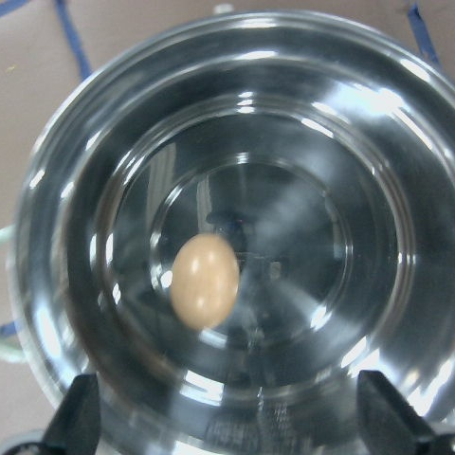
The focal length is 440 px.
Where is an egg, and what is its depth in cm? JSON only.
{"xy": [198, 303], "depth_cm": 28.3}
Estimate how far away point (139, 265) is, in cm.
29.5
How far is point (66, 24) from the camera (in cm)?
34.2
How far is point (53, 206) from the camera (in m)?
0.22
